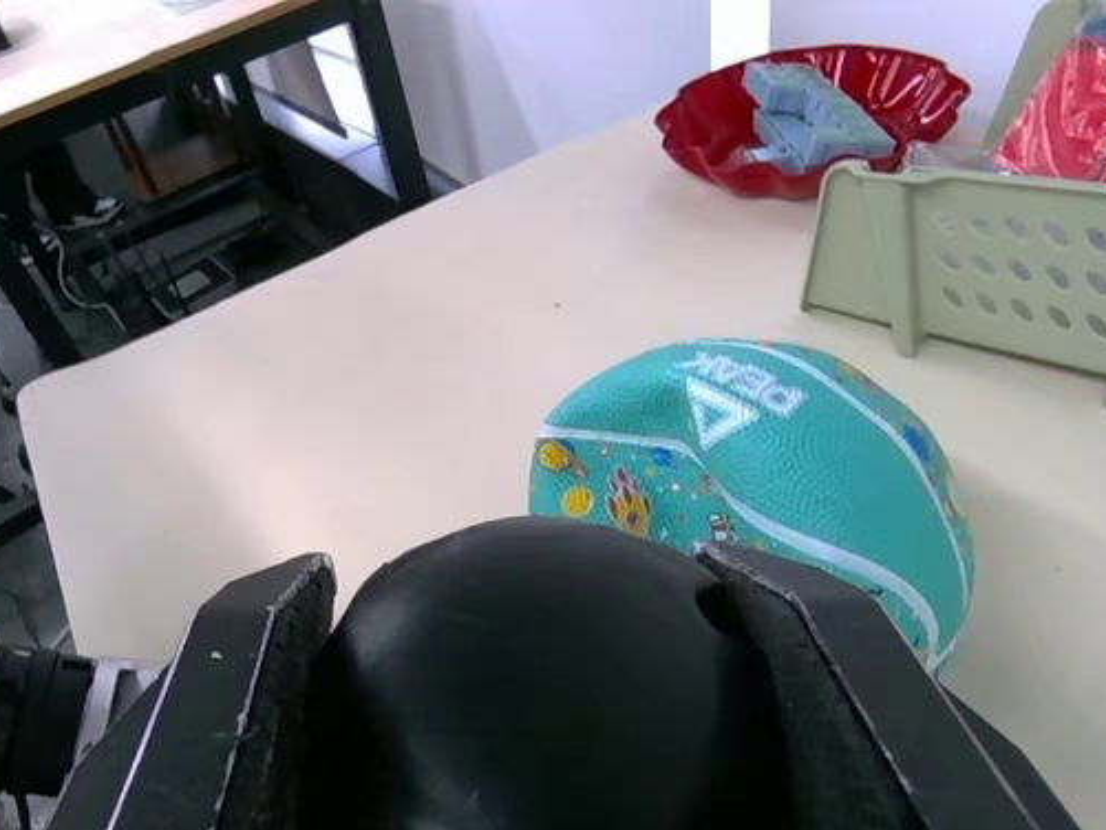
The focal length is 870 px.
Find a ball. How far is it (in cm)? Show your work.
Pixel: (769, 447)
Opposite edges: (577, 393), (971, 548)
Apparent span = sqrt((971 - 577)**2 + (548 - 393)**2) = 423 px
Actual span ~ 15.8 cm
Depth = focal length * actual span / apparent span = 870 * 15.8 / 423 = 32.5 cm
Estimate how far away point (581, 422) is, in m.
0.37
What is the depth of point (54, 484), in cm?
65.5
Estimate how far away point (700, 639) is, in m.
0.08
